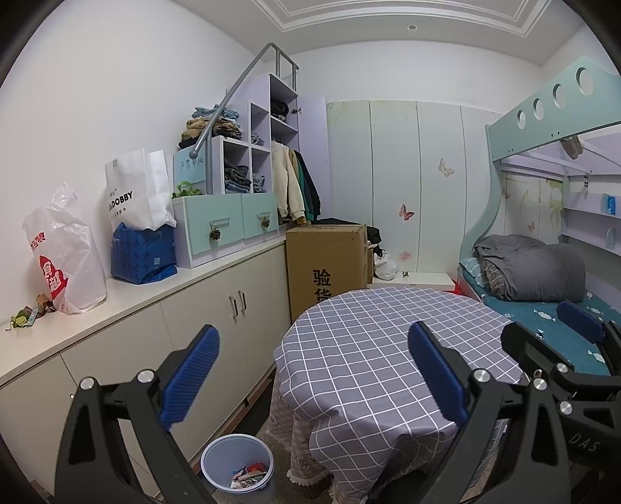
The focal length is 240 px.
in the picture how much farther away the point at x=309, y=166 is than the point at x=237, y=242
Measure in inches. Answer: 27.8 inches, approximately.
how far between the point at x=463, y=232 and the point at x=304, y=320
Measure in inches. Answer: The distance is about 65.8 inches.
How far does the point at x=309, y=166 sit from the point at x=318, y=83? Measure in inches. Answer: Estimated: 32.5 inches.
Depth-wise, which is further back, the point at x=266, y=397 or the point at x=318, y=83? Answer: The point at x=318, y=83 is the farther one.
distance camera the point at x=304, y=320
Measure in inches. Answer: I'd say 23.1 inches.
